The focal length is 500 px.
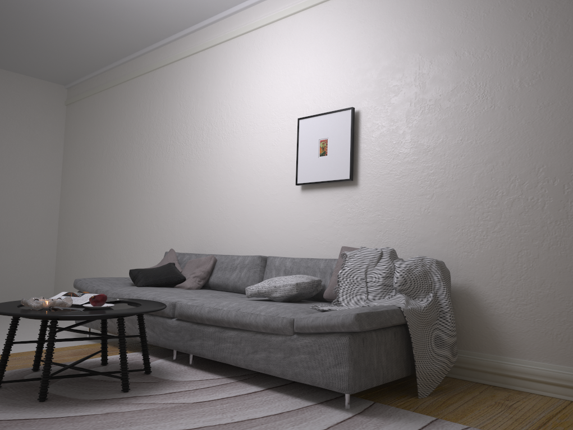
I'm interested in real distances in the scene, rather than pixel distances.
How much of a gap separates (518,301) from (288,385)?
4.80ft

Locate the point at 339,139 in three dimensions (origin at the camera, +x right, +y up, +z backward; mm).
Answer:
(416, 596, -3910)

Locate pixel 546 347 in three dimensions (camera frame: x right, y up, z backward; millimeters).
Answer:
(1506, -764, -2818)

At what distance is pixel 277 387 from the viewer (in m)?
2.82

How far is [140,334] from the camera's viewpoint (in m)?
3.06

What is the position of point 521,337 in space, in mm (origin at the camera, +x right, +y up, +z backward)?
(1403, -730, -2919)

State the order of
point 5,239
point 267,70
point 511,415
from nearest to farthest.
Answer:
point 511,415 → point 267,70 → point 5,239

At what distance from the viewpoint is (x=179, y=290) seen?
4000 millimetres

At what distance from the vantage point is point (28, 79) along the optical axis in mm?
7310

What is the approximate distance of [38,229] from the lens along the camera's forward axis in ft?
24.1

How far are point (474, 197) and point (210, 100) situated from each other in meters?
3.05

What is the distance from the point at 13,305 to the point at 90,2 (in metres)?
3.45

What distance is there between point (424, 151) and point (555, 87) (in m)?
0.90

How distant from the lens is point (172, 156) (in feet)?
18.4

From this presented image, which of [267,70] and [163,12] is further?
[163,12]

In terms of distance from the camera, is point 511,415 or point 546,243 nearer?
point 511,415

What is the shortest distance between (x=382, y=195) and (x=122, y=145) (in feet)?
13.0

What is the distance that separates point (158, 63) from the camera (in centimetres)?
592

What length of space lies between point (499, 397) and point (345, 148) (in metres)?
2.04

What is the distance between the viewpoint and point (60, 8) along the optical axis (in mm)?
5190

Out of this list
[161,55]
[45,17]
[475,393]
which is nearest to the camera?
[475,393]

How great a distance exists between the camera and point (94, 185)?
684cm
